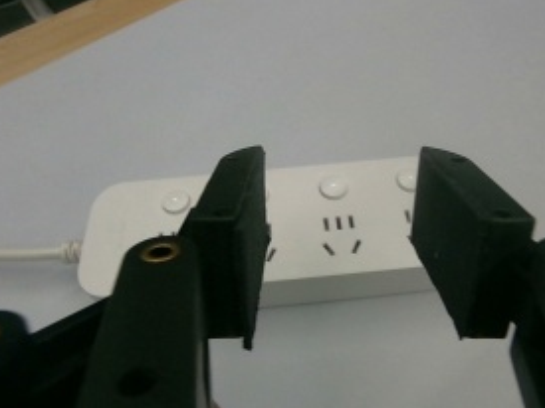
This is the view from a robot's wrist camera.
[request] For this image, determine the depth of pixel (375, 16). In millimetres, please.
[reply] Roughly 369 mm.
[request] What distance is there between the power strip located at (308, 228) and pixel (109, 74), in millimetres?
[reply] My estimate is 228 mm.
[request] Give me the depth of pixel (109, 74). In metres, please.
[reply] Its depth is about 0.352 m.
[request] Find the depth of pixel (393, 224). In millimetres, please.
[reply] That's 217 mm.
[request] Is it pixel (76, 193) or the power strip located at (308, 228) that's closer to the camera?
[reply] Looks like the power strip located at (308, 228).
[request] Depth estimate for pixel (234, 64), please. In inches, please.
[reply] 13.7 in, roughly.
